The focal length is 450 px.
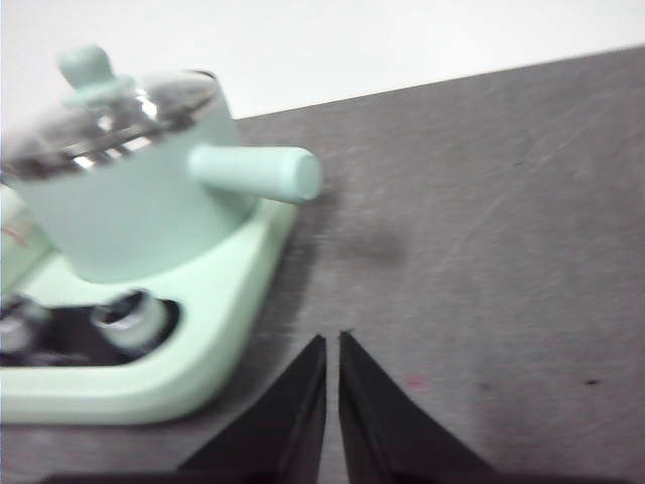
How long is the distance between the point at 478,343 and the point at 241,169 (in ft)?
0.56

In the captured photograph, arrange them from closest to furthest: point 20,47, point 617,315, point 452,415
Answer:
point 452,415, point 617,315, point 20,47

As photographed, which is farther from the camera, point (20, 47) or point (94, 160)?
point (20, 47)

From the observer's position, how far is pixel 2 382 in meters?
0.26

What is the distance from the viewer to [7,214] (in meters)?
0.35

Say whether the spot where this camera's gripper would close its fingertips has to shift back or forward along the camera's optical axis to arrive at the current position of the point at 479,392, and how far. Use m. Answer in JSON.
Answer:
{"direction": "forward", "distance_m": 0.117}

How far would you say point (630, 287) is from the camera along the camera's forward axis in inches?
10.68

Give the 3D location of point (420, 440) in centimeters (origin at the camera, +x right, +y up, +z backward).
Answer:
(1.4, -3.2, -7.3)

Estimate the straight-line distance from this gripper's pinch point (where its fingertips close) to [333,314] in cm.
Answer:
19.4

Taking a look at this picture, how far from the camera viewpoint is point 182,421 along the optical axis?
0.889 feet

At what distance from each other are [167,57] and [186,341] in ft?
2.01

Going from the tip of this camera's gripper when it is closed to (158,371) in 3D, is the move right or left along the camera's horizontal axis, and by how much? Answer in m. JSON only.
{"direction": "left", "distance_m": 0.089}

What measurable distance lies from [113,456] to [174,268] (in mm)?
116

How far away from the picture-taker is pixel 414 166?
1.520 feet

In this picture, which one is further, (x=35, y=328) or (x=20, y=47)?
(x=20, y=47)

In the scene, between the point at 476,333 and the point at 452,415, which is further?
the point at 476,333

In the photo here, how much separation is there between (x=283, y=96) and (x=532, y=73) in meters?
0.36

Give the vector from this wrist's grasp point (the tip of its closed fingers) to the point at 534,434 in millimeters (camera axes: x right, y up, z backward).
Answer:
(95, -62, -92)

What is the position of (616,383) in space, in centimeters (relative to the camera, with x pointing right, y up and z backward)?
(14.1, -7.1, -22.6)

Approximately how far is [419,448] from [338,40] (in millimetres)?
673

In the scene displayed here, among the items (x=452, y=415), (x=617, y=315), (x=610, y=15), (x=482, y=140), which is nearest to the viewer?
(x=452, y=415)

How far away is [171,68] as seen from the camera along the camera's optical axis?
72.7 centimetres

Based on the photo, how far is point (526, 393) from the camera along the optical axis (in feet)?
0.76

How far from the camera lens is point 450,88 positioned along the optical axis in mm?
629

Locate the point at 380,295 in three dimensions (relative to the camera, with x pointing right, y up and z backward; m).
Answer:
(0.035, -0.039, -0.318)

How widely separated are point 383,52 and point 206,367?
557 mm

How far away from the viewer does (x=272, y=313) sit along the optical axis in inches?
13.06
